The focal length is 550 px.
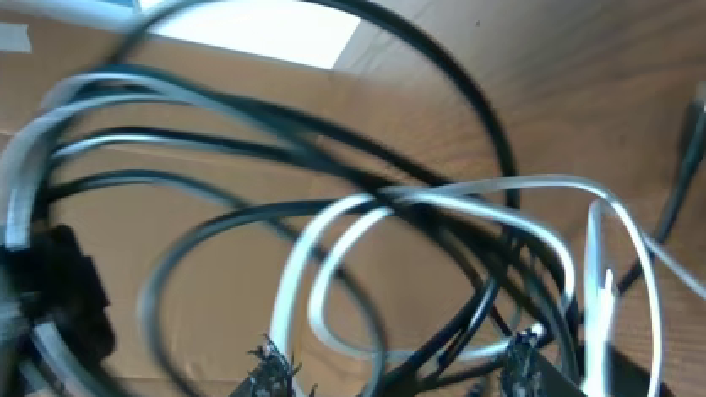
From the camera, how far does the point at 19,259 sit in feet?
0.556

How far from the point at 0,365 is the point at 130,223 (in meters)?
0.820

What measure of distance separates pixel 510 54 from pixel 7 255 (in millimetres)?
338

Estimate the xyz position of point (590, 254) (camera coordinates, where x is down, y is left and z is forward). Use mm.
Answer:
(27, -116, 262)

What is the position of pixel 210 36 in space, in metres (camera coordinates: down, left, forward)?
(-0.298, 0.260, 1.016)

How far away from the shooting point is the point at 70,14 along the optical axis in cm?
97.7

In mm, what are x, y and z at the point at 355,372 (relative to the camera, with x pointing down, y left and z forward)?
(207, -4, 655)

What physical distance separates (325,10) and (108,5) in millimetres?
401

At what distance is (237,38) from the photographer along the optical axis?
1010mm

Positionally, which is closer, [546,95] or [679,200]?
[679,200]

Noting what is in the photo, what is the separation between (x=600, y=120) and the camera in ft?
0.950

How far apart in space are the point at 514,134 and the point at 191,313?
0.744 m

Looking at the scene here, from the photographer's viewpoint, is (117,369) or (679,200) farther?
(117,369)

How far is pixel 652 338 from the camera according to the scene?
23.6cm

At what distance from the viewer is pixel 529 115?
1.175 feet

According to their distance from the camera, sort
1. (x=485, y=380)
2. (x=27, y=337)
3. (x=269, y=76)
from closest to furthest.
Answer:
(x=27, y=337) < (x=485, y=380) < (x=269, y=76)

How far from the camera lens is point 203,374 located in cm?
95.4

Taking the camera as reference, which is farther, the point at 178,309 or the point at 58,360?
the point at 178,309

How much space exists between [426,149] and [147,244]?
60.9 cm

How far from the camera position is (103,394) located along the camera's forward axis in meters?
0.186

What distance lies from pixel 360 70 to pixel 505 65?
1.494 ft

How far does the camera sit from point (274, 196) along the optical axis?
102.5 centimetres

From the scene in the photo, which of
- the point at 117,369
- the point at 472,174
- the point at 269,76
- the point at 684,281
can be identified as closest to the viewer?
the point at 684,281
